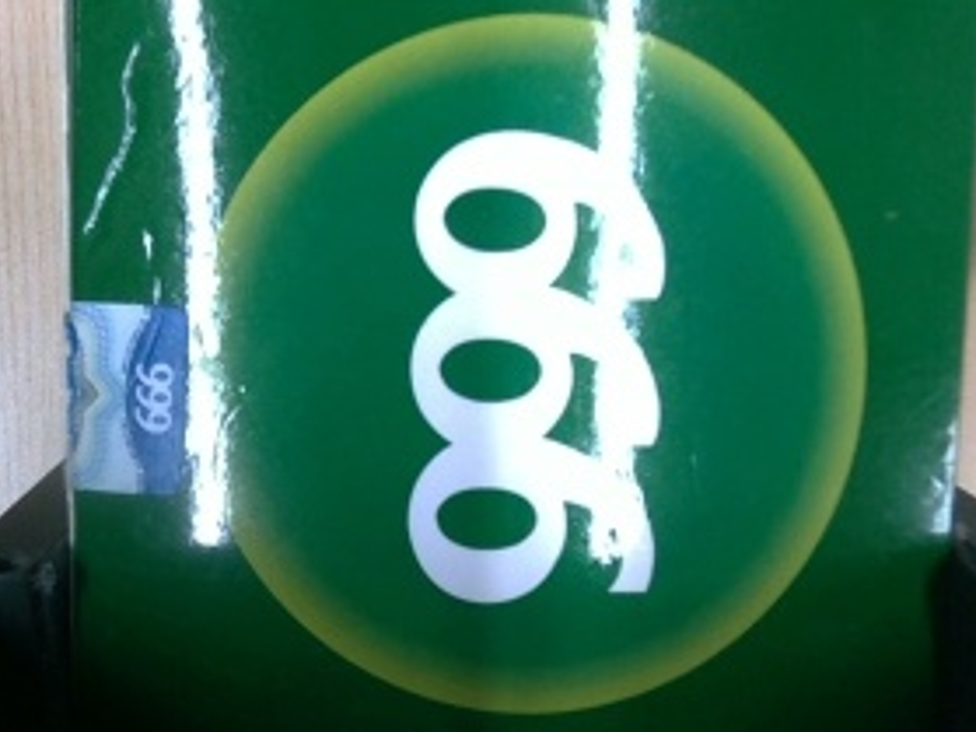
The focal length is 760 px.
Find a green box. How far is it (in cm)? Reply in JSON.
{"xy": [522, 253], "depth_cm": 5.5}
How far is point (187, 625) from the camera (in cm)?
5.9
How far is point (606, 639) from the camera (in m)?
0.058
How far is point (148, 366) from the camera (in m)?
0.056
